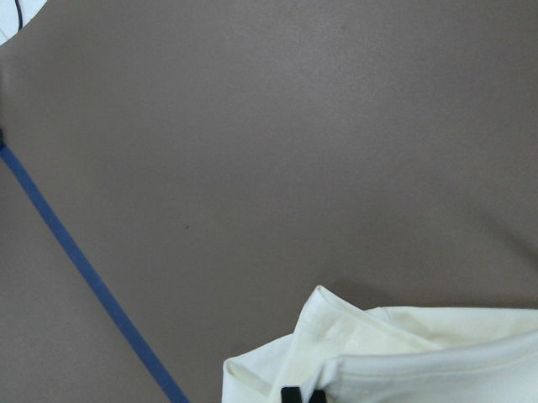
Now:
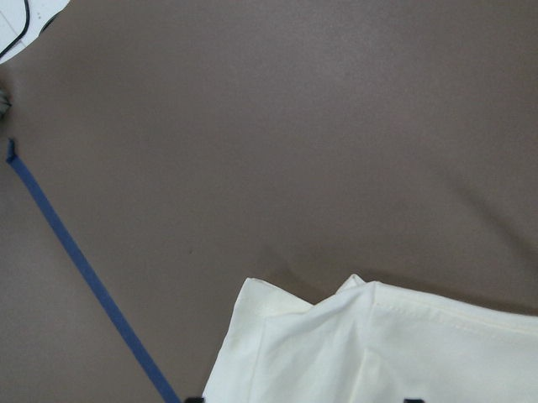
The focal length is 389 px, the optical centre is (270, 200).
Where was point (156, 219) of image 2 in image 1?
[151, 197]
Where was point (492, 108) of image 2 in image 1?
[501, 47]
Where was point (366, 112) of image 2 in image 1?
[367, 65]
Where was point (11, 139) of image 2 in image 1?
out of view
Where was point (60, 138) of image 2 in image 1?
[49, 124]
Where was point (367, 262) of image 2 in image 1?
[379, 222]
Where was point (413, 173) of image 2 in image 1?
[422, 123]
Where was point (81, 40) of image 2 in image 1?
[69, 23]
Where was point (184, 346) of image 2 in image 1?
[185, 331]
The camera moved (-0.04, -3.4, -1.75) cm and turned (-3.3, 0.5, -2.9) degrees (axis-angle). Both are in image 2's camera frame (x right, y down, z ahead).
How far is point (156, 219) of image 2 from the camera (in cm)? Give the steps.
Same point in image 1: (151, 197)
Lens distortion: small
Without the rotation = (151, 197) rotated by (3.3, -0.5, 2.9) degrees = (148, 168)
Disparity in y = 168 - 219 = -51 px
Pixels from centre = 168 - 200 = -32 px
Depth = (focal length · move down - pixels from centre · move ahead) / disparity = (389 · (-3.4) - (-32) · (-1.75)) / (-51) = (-1322.6 - 56) / (-51) = -1378.6 / (-51) = 27.0 cm
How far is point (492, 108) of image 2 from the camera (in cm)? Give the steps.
Same point in image 1: (501, 47)
Lens distortion: small
Without the rotation = (501, 47) rotated by (3.3, -0.5, 2.9) degrees = (510, 34)
Disparity in y = 34 - 108 = -74 px
Pixels from centre = 34 - 200 = -166 px
Depth = (focal length · move down - pixels from centre · move ahead) / disparity = (389 · (-3.4) - (-166) · (-1.75)) / (-74) = (-1322.6 - 290.5) / (-74) = -1613.1 / (-74) = 21.8 cm
